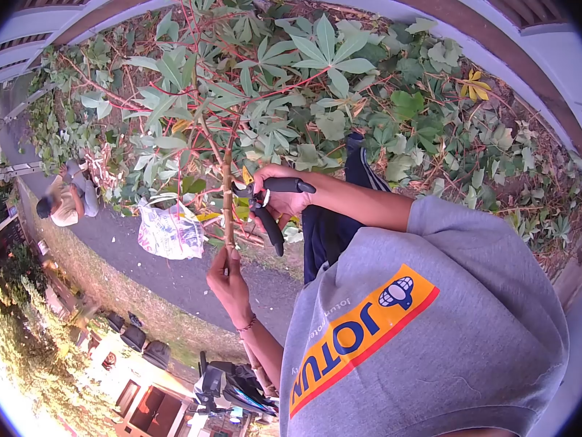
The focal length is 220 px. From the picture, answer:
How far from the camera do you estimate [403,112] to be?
2.981 feet

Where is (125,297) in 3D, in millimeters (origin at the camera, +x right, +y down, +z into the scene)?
(-2656, 1271, 2701)

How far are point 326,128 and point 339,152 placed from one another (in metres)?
0.161

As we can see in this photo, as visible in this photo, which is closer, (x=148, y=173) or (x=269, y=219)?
(x=269, y=219)

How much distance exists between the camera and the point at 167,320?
8.460 feet

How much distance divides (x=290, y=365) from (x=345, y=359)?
0.136 meters

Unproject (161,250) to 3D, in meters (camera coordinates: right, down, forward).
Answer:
(-0.986, 0.241, 1.488)

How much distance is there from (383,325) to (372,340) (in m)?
0.019

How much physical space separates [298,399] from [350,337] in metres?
0.103

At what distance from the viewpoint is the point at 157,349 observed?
9.085 feet

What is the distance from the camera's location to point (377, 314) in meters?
0.210

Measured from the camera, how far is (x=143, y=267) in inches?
79.19

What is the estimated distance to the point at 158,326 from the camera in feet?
9.289

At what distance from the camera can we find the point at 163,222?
148.4 centimetres

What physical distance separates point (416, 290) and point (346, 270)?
0.422 ft

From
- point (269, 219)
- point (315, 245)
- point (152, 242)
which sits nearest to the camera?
point (269, 219)

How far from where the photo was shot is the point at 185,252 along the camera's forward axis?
153.0 cm

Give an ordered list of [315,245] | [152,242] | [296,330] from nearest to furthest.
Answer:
[296,330], [315,245], [152,242]

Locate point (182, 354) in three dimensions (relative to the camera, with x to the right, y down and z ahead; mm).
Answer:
(-2032, 2557, 3273)

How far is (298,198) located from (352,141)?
937 mm

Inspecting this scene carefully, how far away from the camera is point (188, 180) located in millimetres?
713

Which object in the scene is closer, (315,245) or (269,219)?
(269,219)

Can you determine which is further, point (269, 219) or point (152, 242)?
point (152, 242)
